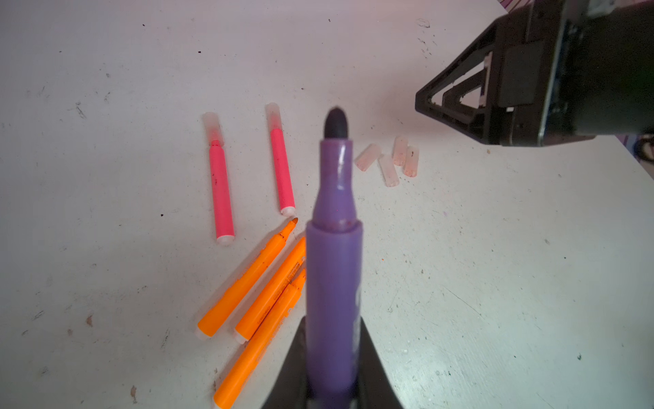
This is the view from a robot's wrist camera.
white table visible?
yes
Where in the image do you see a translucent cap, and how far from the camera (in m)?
<212, 127>, 0.264 m
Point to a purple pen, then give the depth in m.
<334, 269>, 0.054 m
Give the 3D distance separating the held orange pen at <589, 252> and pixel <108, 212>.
not visible
